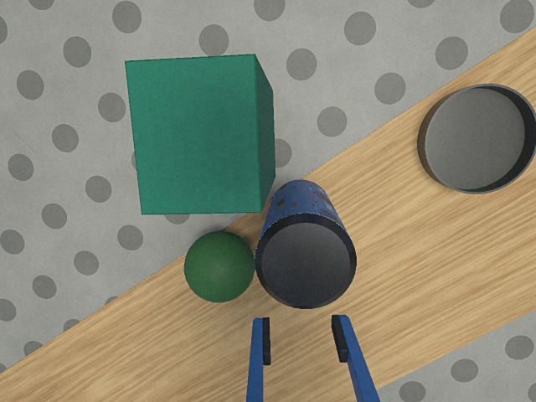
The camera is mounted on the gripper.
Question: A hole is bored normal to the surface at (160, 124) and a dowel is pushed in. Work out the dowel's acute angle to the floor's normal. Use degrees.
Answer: About 0 degrees.

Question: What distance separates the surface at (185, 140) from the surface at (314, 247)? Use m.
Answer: About 0.082 m.

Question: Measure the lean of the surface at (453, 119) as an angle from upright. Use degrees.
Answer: About 90 degrees.

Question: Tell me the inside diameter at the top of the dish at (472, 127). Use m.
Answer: About 0.081 m.

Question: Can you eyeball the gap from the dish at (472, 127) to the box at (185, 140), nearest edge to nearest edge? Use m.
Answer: About 0.119 m.

